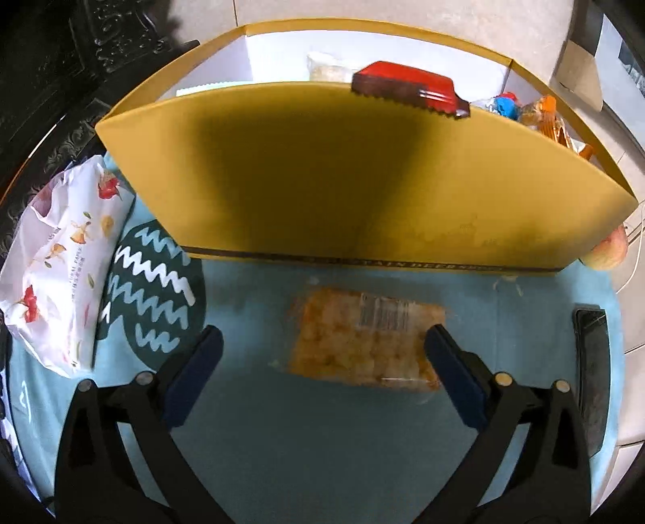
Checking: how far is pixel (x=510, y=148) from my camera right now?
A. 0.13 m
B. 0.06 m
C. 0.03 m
B.
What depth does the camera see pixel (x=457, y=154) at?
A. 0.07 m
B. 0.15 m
A.
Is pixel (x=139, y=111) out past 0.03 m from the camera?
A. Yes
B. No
A.
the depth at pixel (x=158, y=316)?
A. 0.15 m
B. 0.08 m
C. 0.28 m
A.
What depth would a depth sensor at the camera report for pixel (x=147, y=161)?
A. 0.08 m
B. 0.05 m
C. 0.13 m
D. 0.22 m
A.
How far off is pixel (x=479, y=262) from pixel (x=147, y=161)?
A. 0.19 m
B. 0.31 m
A.
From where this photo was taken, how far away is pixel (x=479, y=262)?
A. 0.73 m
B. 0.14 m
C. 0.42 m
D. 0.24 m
B.
